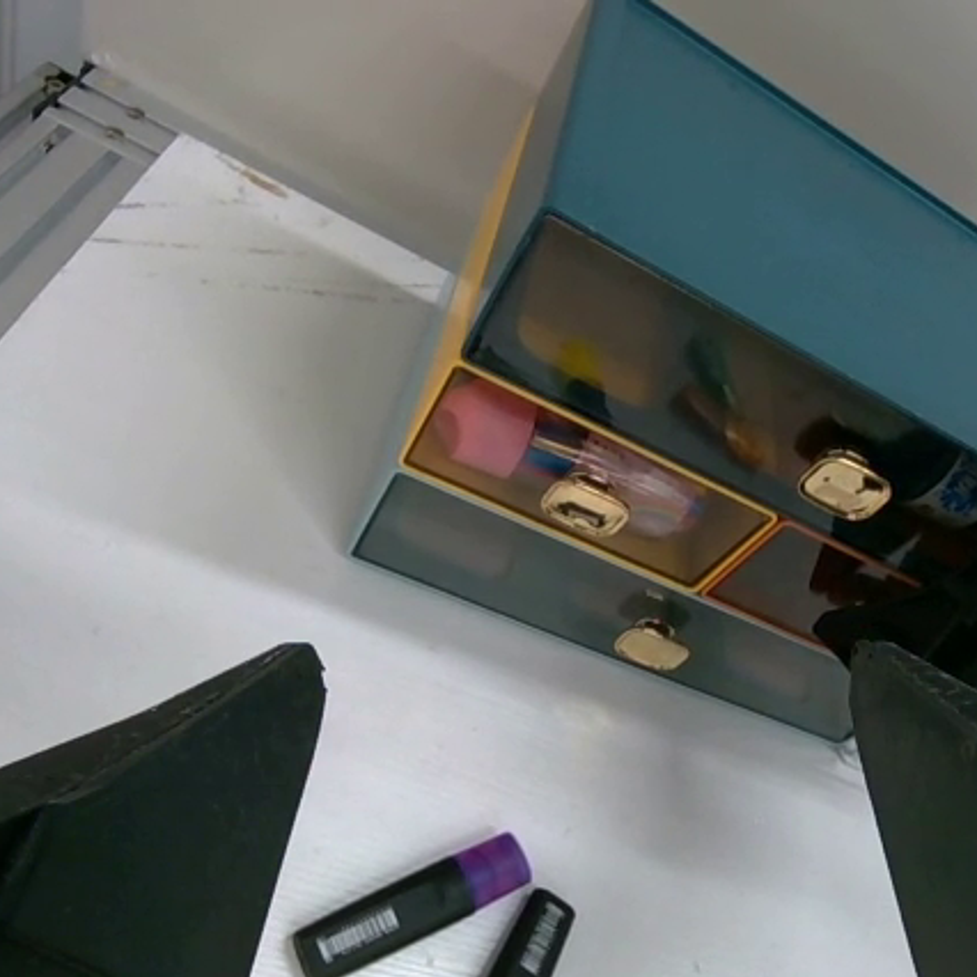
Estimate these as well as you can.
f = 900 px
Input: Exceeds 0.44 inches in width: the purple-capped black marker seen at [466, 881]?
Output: Yes
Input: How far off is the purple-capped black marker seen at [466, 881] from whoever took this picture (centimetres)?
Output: 39.1 centimetres
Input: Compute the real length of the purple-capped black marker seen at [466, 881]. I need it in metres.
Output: 0.104 metres
